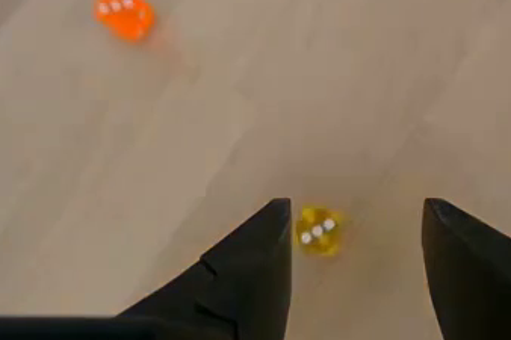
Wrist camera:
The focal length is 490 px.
> is the gripper on target to within 10 millimeters relative to the tiny yellow die at column 321, row 230? Write 1 for yes and 0 for no.
0
> Toward which side of the frame must the tiny orange die at column 123, row 12 be moved to get to the tiny yellow die at column 321, row 230? Say left or right.
right
> Down or up: in the picture, where is the tiny orange die at column 123, row 12 compared with the tiny yellow die at column 321, row 230?
up
